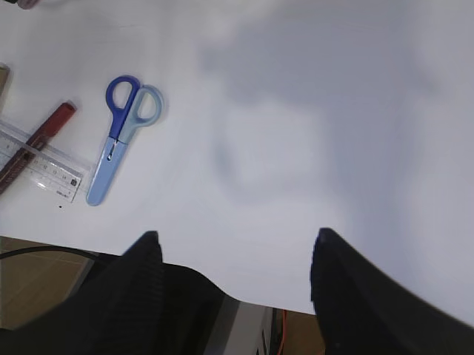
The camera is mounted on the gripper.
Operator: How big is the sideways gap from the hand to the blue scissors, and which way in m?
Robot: left: 0.089 m
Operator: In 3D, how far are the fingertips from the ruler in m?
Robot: 0.276 m
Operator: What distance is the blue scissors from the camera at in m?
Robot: 0.318 m
